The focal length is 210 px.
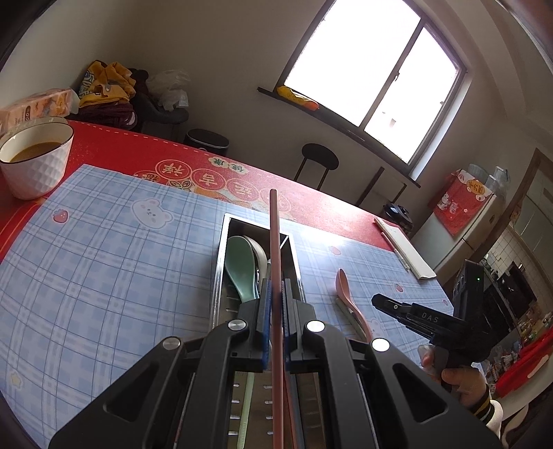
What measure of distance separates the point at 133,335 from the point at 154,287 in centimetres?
5.7

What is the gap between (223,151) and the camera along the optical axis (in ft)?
3.177

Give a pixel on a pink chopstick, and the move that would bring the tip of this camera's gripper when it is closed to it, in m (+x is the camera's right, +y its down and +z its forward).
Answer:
[275,242], offset (0.000, -0.027, -0.003)

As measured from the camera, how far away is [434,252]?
1.511 metres

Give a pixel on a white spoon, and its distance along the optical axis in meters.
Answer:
(258, 254), 0.244 meters

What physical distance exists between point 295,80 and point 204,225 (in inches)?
48.98

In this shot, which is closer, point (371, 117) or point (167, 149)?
point (167, 149)

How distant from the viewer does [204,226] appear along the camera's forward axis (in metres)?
0.287

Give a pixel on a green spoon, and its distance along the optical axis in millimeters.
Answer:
[240, 269], 234 millimeters

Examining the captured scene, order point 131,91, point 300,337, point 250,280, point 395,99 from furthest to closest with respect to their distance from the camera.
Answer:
point 395,99, point 131,91, point 250,280, point 300,337

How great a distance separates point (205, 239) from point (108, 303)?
0.499ft

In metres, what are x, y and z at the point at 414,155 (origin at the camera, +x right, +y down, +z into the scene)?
(1.258, -0.671, 1.528)

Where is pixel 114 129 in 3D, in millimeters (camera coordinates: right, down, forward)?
(-404, -252, 377)

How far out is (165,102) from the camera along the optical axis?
73.1 centimetres

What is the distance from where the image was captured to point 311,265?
0.329 metres

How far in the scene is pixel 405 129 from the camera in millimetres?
1391

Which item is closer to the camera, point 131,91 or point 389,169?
point 131,91

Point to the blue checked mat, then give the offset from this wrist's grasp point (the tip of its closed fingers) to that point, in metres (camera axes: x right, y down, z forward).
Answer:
(104, 259), offset (-0.182, -0.003, 0.041)

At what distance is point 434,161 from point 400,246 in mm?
1475

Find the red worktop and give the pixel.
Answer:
(114,145)

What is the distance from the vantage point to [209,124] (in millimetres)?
1037

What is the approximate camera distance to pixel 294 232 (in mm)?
382

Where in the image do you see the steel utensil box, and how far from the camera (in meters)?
(221,269), 0.195 meters
